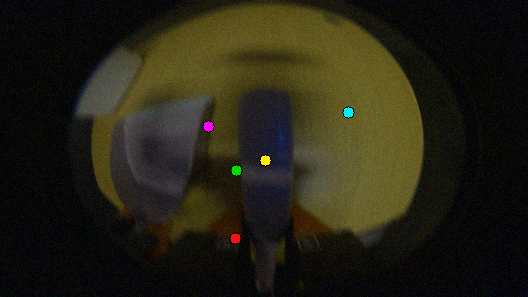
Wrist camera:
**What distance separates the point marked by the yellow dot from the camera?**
80 mm

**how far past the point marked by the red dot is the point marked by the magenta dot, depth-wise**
67 mm

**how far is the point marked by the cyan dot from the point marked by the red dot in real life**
177 mm

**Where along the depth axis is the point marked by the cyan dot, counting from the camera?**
127 mm

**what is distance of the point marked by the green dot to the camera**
138 mm

